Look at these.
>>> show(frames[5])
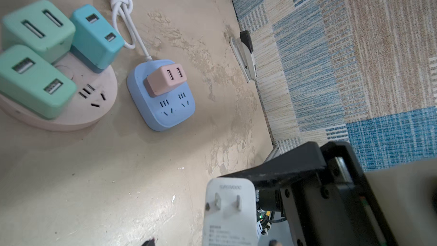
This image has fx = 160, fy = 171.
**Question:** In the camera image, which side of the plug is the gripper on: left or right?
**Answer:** right

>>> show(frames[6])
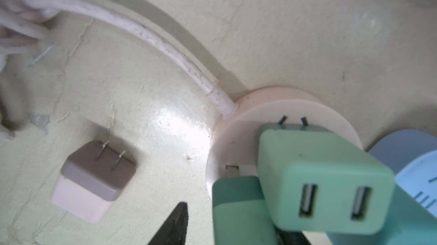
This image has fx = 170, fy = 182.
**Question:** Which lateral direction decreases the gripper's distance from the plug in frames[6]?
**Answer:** right

